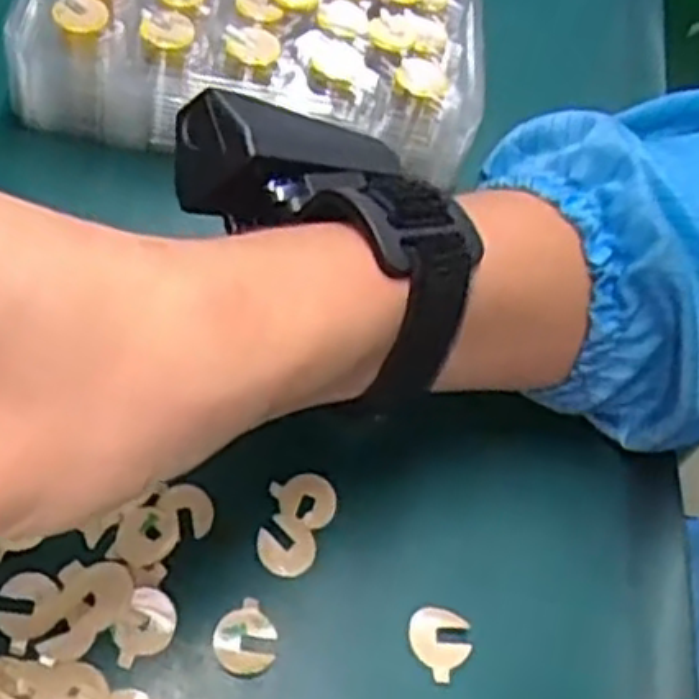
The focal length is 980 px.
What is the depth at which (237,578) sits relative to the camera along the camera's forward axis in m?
0.287

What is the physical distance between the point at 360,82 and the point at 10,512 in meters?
0.215

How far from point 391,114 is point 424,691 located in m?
0.194

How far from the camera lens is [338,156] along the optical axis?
28.7 cm

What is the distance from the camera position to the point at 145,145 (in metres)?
0.360

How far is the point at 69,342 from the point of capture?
0.190m

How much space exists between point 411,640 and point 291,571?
0.128 ft

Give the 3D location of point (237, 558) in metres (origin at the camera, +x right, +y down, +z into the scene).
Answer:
(-0.033, 0.060, 0.290)

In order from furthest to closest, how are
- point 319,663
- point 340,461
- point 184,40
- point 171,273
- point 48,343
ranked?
point 184,40 > point 340,461 > point 319,663 > point 171,273 > point 48,343

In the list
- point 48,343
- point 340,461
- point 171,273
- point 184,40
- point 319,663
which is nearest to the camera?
point 48,343

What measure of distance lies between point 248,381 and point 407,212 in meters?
0.064

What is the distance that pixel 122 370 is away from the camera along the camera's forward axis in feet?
0.645

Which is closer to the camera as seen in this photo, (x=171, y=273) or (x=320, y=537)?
(x=171, y=273)

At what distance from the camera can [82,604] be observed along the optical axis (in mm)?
274

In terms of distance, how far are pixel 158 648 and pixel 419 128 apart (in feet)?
0.650

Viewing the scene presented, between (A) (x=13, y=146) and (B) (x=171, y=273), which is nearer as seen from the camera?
(B) (x=171, y=273)

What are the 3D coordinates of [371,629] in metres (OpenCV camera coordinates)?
(0.006, 0.079, 0.289)

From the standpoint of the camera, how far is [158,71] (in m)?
0.342

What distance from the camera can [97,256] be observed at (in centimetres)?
20.0

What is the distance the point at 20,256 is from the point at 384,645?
0.529 ft

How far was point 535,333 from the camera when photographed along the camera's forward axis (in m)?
0.280

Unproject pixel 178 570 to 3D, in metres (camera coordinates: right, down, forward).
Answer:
(-0.049, 0.062, 0.284)

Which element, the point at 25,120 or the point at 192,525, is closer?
the point at 192,525
